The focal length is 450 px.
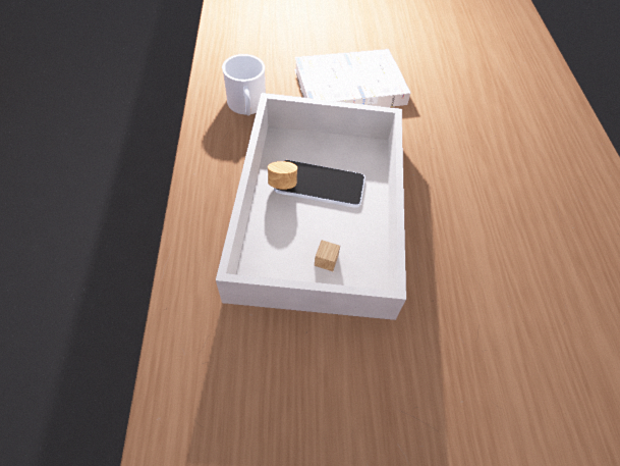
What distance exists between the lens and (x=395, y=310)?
2.152 feet

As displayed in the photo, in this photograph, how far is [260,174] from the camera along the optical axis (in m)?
0.818

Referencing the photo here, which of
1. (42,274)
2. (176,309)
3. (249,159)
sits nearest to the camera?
(176,309)

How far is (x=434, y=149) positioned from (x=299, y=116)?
0.271 m

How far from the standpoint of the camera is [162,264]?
2.362ft

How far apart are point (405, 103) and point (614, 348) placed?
0.580 metres

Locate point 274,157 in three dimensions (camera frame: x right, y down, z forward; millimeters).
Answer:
(-66, -140, 841)

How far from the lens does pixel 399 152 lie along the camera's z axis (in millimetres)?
765

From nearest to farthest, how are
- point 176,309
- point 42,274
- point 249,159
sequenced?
point 176,309 → point 249,159 → point 42,274

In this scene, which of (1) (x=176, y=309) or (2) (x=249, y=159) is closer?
(1) (x=176, y=309)

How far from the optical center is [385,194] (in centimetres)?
80.7

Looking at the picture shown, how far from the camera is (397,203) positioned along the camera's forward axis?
0.707 m

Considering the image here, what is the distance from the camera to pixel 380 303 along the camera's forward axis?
640 millimetres

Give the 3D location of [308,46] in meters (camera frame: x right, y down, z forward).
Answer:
(-0.003, -0.431, 1.029)

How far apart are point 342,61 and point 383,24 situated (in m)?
0.230

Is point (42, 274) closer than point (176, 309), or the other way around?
point (176, 309)

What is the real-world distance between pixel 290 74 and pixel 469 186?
1.474 ft

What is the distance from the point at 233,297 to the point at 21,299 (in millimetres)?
1193

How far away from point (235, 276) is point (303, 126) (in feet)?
1.214

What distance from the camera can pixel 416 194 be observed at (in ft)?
2.668

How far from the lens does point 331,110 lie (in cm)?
83.0

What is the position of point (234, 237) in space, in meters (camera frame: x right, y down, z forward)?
(-0.108, 0.005, 0.665)

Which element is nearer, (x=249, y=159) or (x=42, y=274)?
(x=249, y=159)
